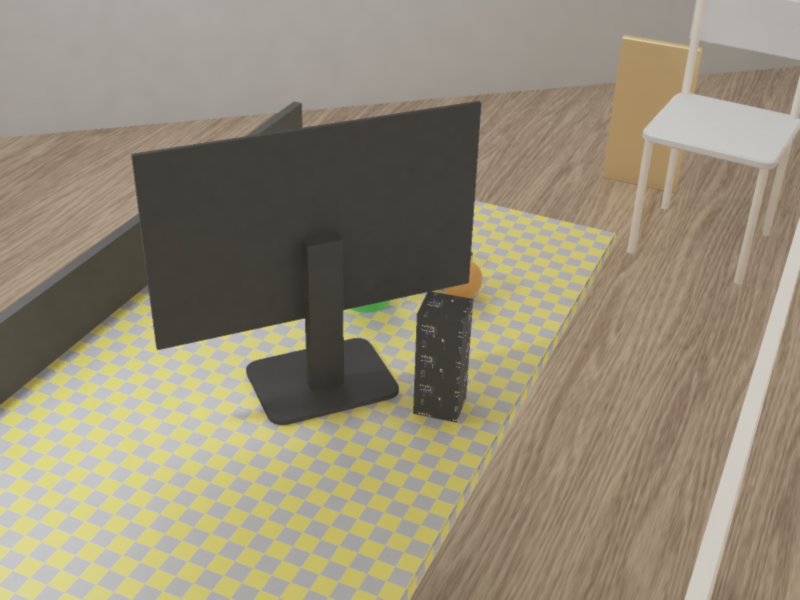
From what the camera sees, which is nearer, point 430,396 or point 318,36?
point 430,396

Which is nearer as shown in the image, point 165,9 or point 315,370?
point 315,370

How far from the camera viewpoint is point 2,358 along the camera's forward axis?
1.659 metres

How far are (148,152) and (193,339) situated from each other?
314 mm

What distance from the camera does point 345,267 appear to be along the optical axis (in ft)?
5.386

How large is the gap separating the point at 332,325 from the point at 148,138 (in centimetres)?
304.2

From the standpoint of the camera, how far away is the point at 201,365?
1.779 m

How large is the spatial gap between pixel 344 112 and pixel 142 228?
10.944 ft

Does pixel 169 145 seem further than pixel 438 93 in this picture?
No

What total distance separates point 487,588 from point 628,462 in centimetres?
60.0

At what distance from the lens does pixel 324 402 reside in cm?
168.9

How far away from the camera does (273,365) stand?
176.6 centimetres

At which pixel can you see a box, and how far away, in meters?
(442, 355), 1.607 meters

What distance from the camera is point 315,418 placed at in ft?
5.484

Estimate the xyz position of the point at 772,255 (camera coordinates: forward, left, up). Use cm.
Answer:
(377.6, -131.7, 15.7)

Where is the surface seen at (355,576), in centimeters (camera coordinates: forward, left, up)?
(140.6, 5.9, -36.4)

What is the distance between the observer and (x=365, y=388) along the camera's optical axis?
172.1 centimetres

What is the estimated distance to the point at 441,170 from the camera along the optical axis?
1.617 meters
